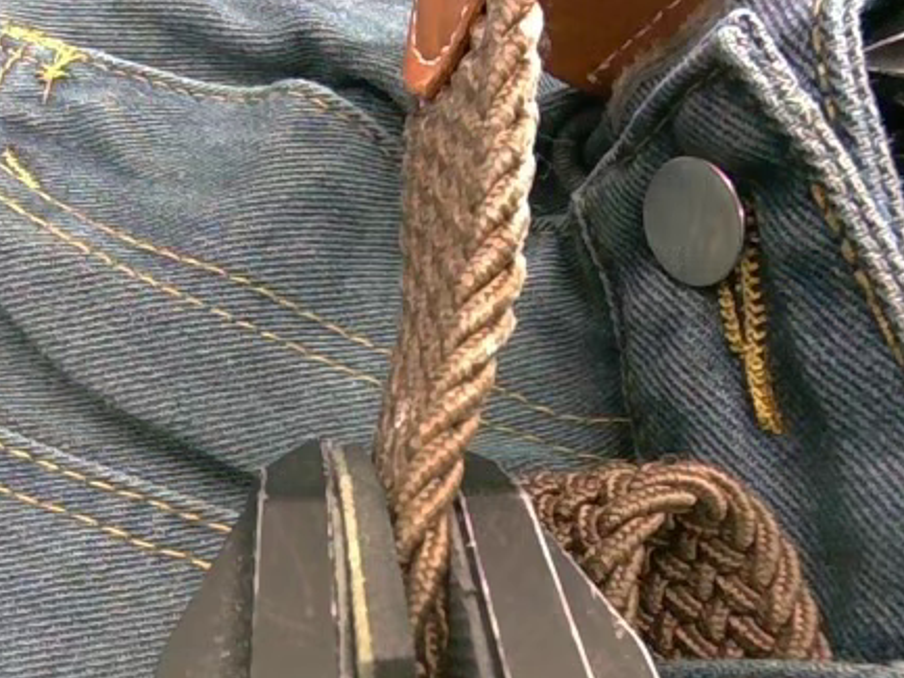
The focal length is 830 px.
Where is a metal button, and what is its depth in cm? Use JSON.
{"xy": [698, 224], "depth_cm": 10.5}
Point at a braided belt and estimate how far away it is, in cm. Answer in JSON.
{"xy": [468, 268], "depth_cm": 7.2}
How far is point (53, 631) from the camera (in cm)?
9.4
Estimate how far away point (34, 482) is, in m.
0.102
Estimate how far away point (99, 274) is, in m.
0.110
